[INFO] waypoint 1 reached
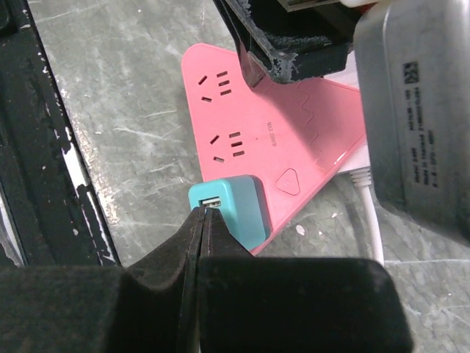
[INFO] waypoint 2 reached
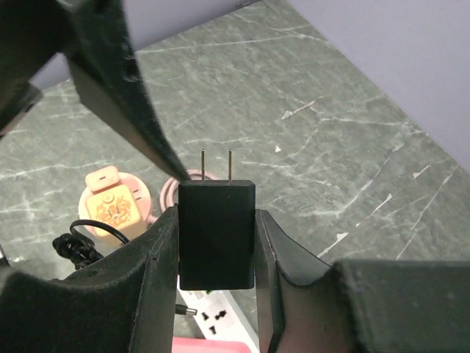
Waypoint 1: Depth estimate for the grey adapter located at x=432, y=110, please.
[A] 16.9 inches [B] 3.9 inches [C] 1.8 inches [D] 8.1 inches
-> [C]
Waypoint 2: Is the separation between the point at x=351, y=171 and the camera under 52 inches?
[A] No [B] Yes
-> [B]
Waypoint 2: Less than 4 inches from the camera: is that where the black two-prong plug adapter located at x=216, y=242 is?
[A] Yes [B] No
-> [B]
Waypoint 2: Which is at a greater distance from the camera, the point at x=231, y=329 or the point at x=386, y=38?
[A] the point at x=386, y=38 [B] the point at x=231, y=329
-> [A]
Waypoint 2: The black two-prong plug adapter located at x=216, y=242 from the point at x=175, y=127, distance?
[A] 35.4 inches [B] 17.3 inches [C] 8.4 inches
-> [B]
